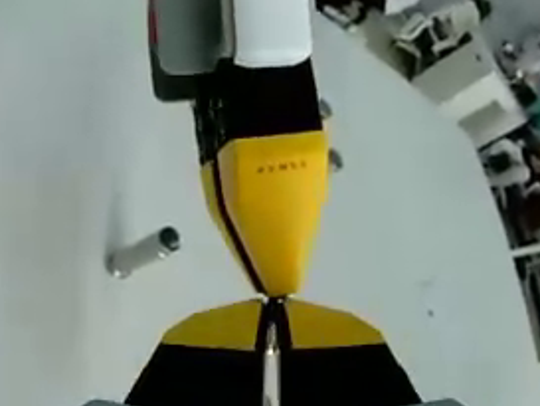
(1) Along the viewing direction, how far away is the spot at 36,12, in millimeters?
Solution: approx. 254 mm
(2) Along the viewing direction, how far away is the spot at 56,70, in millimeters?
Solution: approx. 254 mm
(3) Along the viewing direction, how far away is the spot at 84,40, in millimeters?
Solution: approx. 281 mm
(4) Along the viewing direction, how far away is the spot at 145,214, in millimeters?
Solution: approx. 273 mm
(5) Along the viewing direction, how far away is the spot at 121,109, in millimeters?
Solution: approx. 288 mm
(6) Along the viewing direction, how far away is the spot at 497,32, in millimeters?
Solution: approx. 4596 mm
